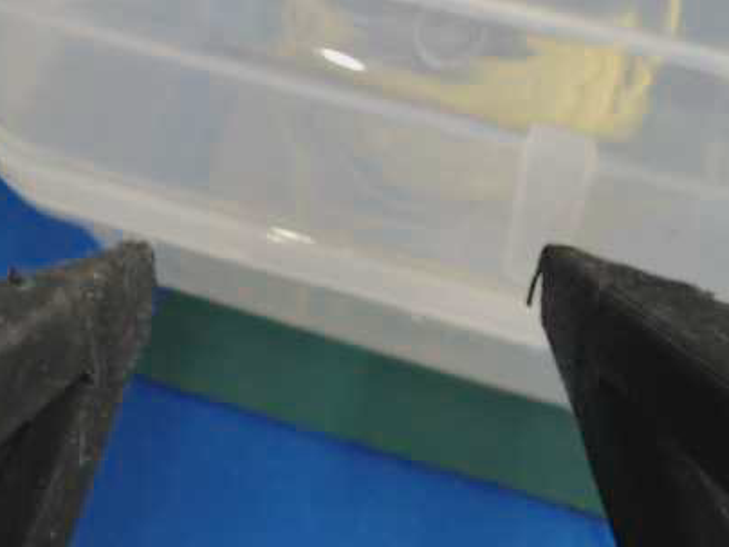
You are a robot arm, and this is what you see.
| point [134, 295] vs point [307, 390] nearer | point [134, 295] |
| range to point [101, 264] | 5.8 inches |
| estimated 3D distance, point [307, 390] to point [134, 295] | 5.5 inches |
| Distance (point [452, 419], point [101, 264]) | 6.1 inches |
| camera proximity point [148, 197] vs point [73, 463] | point [73, 463] |
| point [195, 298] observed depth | 11.7 inches |
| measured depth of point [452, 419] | 11.3 inches |
